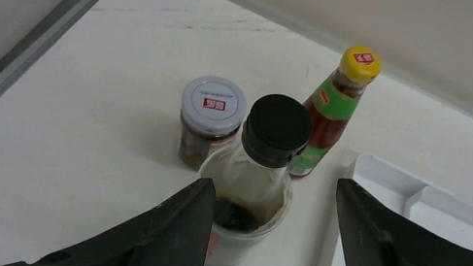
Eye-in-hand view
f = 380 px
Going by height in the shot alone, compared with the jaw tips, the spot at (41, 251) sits lower.
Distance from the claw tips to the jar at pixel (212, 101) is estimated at 0.23 m.
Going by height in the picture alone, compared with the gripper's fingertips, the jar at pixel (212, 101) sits higher.
